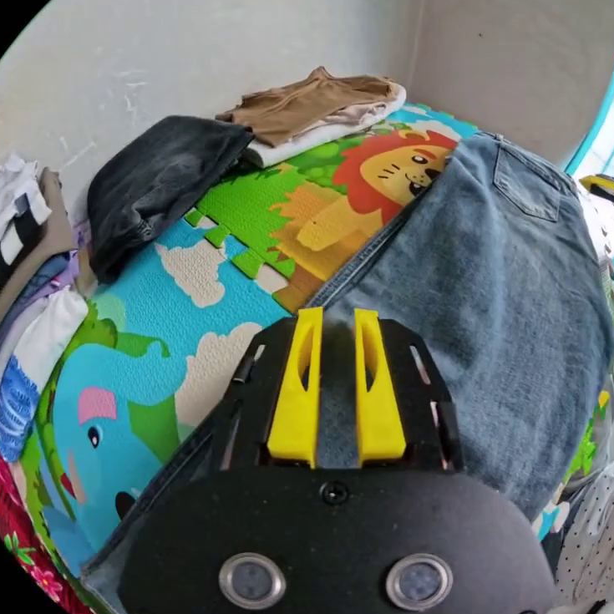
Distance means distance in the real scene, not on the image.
The point at (529, 330) and the point at (492, 256): distance?
=> 0.094m
The point at (360, 215) is how far from the camera?
=> 0.326m
Looking from the camera, how much further away is the point at (195, 134) than the point at (246, 248)?
=> 0.054m
Looking at this photo, what's the depth of the point at (529, 330)?
=> 0.174m
how far the point at (198, 209) from the point at (550, 333)
=> 0.553m
please estimate depth for the point at (550, 333)
=> 0.168m
